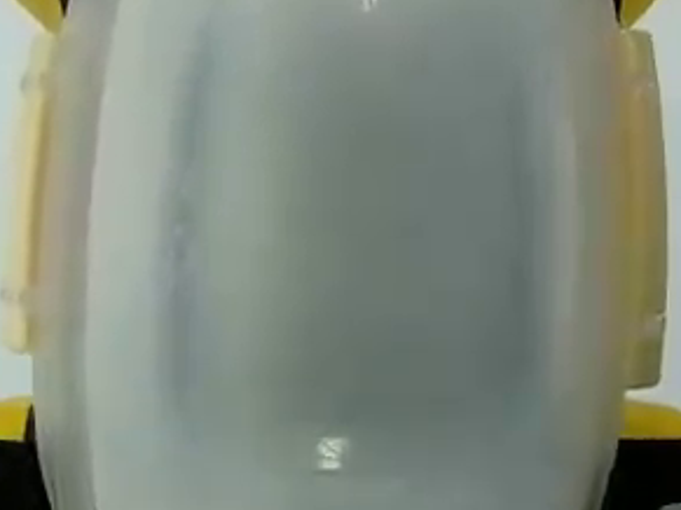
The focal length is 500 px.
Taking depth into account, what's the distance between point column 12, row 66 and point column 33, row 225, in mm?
Approximately 131mm.
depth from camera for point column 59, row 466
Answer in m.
Around 0.074m.
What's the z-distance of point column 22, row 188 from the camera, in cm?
7.6cm, roughly.
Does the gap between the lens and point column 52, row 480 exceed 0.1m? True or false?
False.
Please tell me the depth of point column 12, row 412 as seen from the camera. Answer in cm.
7.9cm.
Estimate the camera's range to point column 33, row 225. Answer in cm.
7.6cm from the camera.
